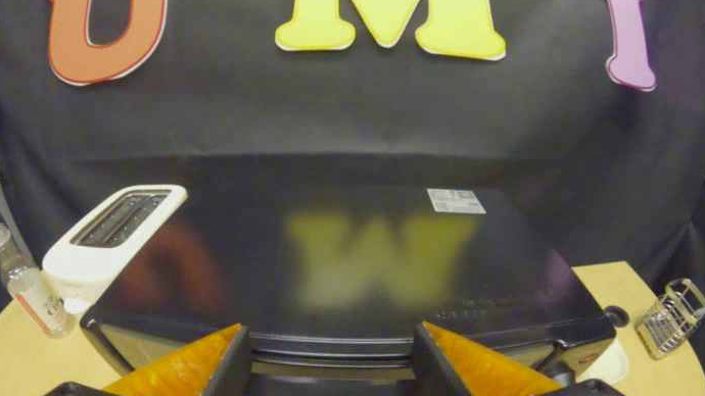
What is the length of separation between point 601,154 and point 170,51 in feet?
2.56

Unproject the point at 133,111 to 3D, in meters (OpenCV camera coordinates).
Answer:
(-0.348, -0.162, 0.424)

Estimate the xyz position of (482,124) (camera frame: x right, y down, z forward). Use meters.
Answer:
(0.202, -0.131, 0.470)

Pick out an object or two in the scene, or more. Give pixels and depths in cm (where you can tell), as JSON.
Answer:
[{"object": "white dish", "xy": [608, 362]}, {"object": "black toaster oven", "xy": [345, 261], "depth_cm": 20.7}, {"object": "door handle", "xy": [333, 388]}, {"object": "white slot toaster", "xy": [113, 240], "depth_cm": 26.7}, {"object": "wooden table", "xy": [7, 362]}, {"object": "wire basket", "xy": [671, 317]}]

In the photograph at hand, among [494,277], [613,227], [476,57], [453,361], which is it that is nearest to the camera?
[453,361]

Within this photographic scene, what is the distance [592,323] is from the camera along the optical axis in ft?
0.47

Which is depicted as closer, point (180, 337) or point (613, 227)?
point (180, 337)

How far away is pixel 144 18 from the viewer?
363 mm

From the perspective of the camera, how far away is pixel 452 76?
0.44m

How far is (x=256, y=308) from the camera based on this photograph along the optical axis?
161mm

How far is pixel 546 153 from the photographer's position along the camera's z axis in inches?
19.33

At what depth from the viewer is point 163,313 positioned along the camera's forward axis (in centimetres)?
14.8

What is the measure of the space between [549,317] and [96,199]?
2.205ft

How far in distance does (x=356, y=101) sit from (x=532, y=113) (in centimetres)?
29.0

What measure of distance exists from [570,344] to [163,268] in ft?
0.83

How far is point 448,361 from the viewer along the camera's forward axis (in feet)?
0.34

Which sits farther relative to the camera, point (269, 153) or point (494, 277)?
point (269, 153)

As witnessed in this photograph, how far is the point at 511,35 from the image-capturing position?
41.4 centimetres
